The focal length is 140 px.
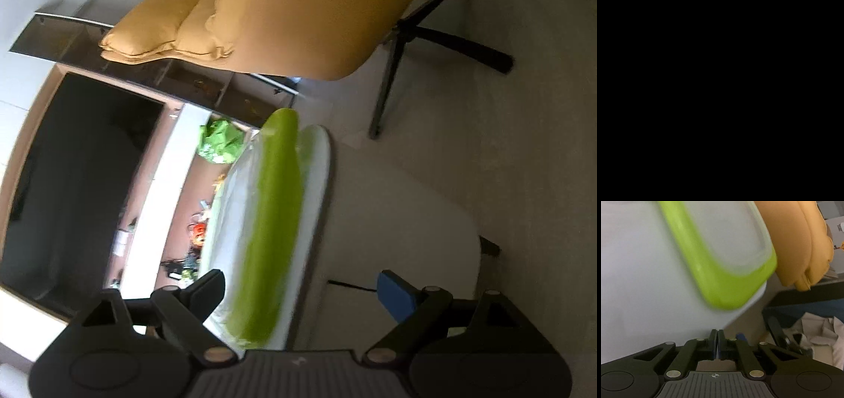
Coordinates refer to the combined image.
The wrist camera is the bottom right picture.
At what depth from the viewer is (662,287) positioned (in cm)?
12.6

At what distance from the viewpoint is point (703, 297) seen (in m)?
0.160

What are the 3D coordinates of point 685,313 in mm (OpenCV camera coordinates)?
(-38, 14, 143)

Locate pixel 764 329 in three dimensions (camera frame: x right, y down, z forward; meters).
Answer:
(0.364, 0.258, 1.157)

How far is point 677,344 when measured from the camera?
0.134m

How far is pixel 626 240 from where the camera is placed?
3.88 inches

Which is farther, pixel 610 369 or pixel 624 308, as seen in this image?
pixel 624 308

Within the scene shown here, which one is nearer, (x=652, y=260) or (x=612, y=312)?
(x=612, y=312)

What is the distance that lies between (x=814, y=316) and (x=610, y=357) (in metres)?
1.062

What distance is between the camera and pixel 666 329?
4.96 inches

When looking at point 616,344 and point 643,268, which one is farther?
point 643,268

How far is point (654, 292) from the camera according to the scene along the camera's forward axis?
0.119 m

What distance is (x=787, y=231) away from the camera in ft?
1.404

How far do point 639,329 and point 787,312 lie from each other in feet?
3.518

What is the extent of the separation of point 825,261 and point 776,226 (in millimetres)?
226

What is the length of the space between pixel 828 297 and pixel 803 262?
1.973 feet

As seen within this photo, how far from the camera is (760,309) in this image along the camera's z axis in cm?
115.2
